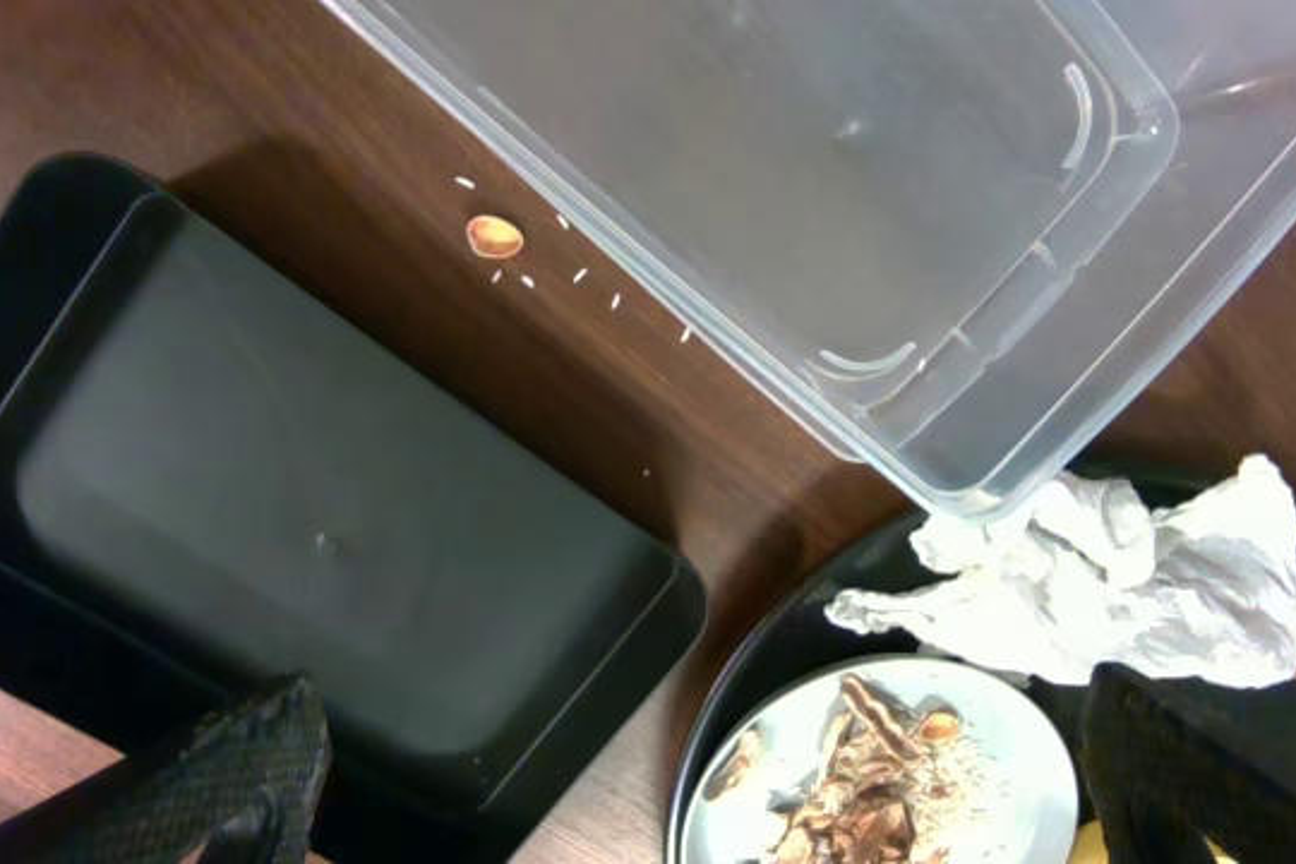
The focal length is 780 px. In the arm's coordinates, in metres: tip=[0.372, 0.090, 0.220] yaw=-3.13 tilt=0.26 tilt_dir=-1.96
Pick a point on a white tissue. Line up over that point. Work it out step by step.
White tissue: pixel (1100, 579)
Spot straight below the gripper: (651, 395)
Error right in the picture: about 0.181 m
Error up in the picture: about -0.072 m
Picture right, in the arm's axes = (cos(yaw), sin(yaw)) = (cos(-3.13), sin(-3.13)) = (-1.000, -0.012)
Picture up, in the arm's axes = (-sin(yaw), cos(yaw)) = (0.012, -1.000)
Move = error right * picture right + error up * picture up = 0.181 * (-1.000, -0.012) + (-0.072) * (0.012, -1.000) = (-0.182, 0.070) m
Target = tip + move = (0.372, 0.090) + (-0.182, 0.070) = (0.190, 0.160) m
Distance to move = sqrt((-0.182)^2 + 0.070^2) = 0.195 m
Lined up before the move (within 0.02 m)? 0.195 >= 0.02, so no
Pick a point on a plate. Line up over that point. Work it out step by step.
Plate: pixel (930, 682)
Spot straight below the gripper: (651, 395)
Error right in the picture: about 0.123 m
Error up in the picture: about -0.131 m
Picture right, in the arm's axes = (cos(yaw), sin(yaw)) = (cos(-3.13), sin(-3.13)) = (-1.000, -0.012)
Picture up, in the arm's axes = (-sin(yaw), cos(yaw)) = (0.012, -1.000)
Move = error right * picture right + error up * picture up = 0.123 * (-1.000, -0.012) + (-0.131) * (0.012, -1.000) = (-0.125, 0.130) m
Target = tip + move = (0.372, 0.090) + (-0.125, 0.130) = (0.247, 0.220) m
Distance to move = sqrt((-0.125)^2 + 0.130^2) = 0.180 m
Lined up before the move (within 0.02 m)? 0.180 >= 0.02, so no
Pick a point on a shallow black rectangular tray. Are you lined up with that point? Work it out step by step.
Shallow black rectangular tray: pixel (75, 310)
Spot straight below the gripper: (651, 395)
Error right in the picture: about -0.214 m
Error up in the picture: about 0.034 m
Picture right, in the arm's axes = (cos(yaw), sin(yaw)) = (cos(-3.13), sin(-3.13)) = (-1.000, -0.012)
Picture up, in the arm's axes = (-sin(yaw), cos(yaw)) = (0.012, -1.000)
Move = error right * picture right + error up * picture up = -0.214 * (-1.000, -0.012) + 0.034 * (0.012, -1.000) = (0.214, -0.031) m
Target = tip + move = (0.372, 0.090) + (0.214, -0.031) = (0.586, 0.059) m
Distance to move = sqrt(0.214^2 + (-0.031)^2) = 0.216 m
Lined up (within 0.02 m)? 0.216 >= 0.02, so no
